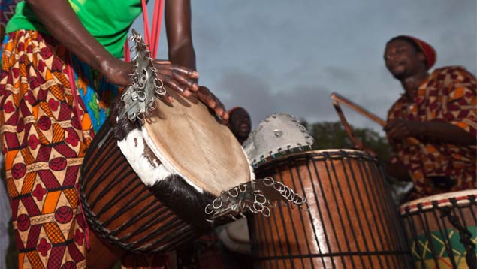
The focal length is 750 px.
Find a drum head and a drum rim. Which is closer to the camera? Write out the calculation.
Drum head: at (197, 145), depth ≈ 177.8 cm
Drum rim: at (320, 153), depth ≈ 235.9 cm
Compare the depths: 177.8 < 235.9
Closer: drum head
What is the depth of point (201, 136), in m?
1.826
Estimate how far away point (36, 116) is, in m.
1.899
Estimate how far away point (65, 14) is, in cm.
181.7
